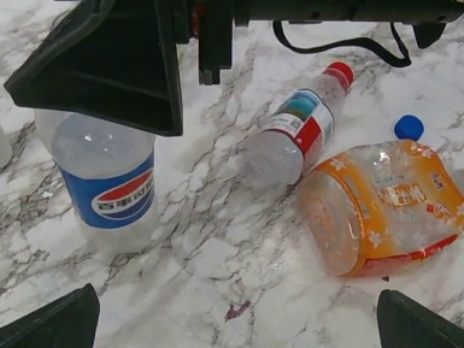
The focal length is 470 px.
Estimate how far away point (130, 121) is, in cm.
21.8
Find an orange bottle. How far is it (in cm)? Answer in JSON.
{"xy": [387, 205], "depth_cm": 41.9}
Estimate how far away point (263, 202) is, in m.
0.459
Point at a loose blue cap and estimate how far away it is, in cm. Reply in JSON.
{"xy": [410, 127], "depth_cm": 51.7}
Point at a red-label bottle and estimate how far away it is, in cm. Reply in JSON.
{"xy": [293, 135], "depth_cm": 41.9}
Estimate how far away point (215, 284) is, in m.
0.419
